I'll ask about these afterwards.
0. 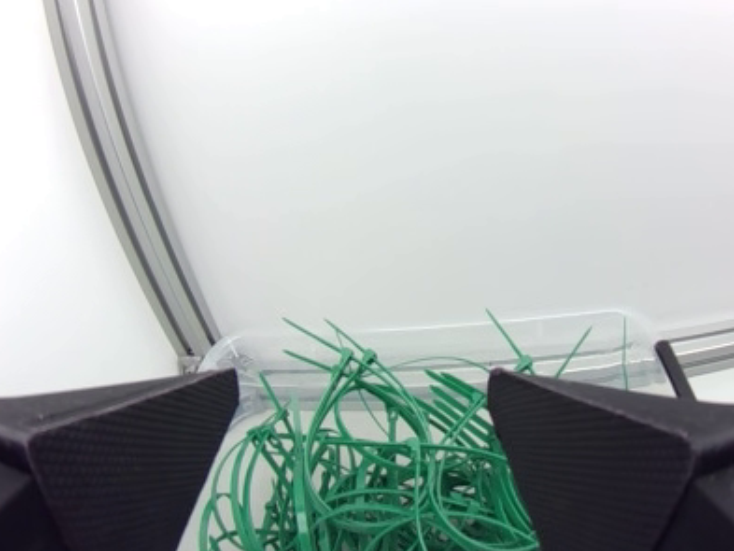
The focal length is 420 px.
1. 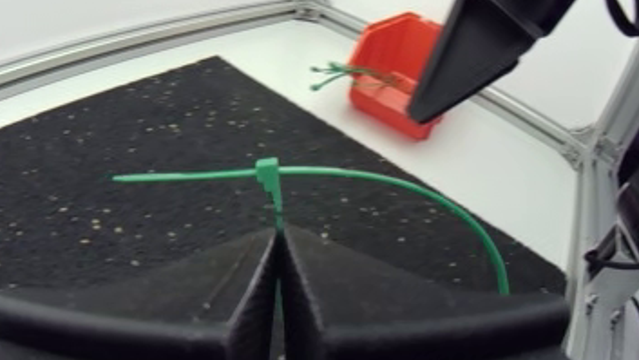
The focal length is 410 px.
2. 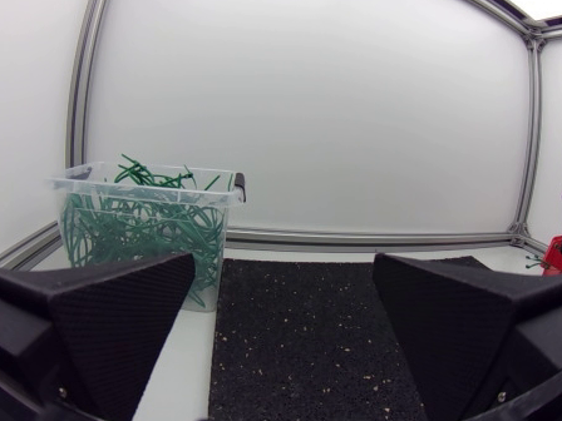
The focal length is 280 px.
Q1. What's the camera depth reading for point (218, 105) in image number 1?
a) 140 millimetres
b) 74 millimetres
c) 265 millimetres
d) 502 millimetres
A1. d

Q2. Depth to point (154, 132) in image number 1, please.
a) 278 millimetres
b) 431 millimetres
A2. b

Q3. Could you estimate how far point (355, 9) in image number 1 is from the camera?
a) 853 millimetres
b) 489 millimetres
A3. a

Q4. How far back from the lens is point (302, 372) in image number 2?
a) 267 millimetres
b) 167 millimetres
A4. a

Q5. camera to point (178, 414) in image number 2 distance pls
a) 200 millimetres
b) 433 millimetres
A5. a

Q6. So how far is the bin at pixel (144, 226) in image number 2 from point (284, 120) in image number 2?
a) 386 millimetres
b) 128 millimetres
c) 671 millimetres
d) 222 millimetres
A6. a

